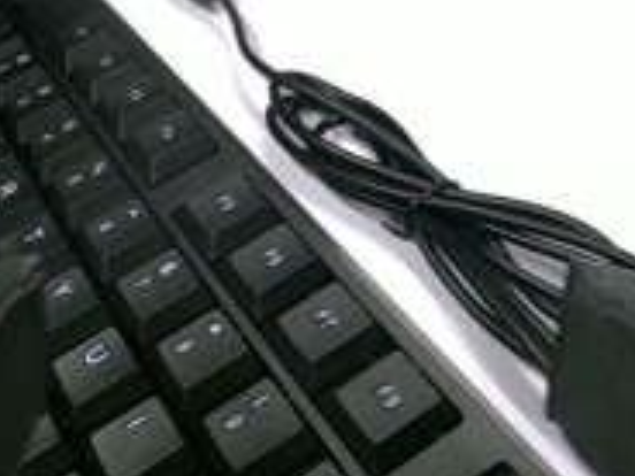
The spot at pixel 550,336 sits 14.8 cm from the camera.
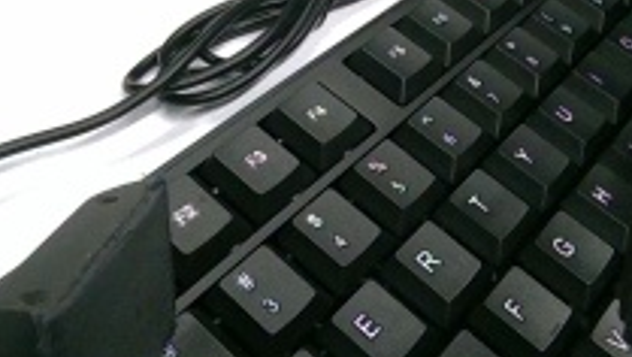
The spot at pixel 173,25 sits 18.9 cm from the camera.
